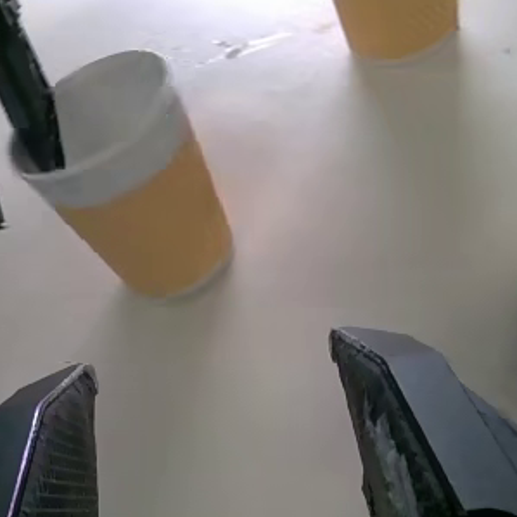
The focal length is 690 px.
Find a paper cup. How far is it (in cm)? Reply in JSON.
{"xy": [134, 189], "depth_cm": 26.5}
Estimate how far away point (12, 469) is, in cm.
7.2
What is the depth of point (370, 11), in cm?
32.7
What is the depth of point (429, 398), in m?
0.07
